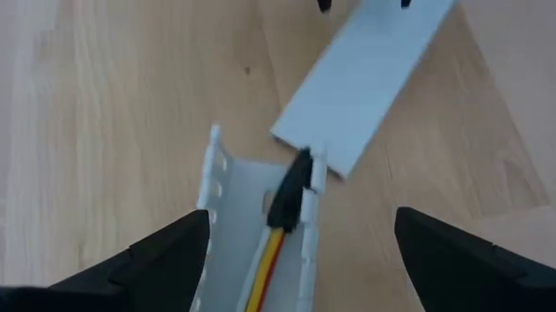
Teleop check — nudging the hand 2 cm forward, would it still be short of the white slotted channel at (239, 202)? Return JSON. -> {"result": true}
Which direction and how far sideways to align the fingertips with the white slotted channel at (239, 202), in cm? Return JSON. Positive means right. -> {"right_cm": -3.0}
